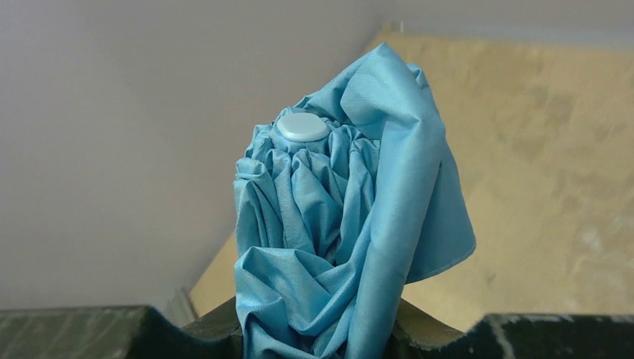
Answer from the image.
Does point column 601, row 352 fall at a range of less than 65 mm from the camera? Return a boolean. -> True
Depth check: which is nearer the camera, point column 587, row 339 or point column 135, row 253? -> Point column 587, row 339
At what distance from the camera does point column 27, row 236 appear in mm? -> 555 mm
So which is further, point column 630, row 102 or point column 513, row 73? -> Point column 513, row 73
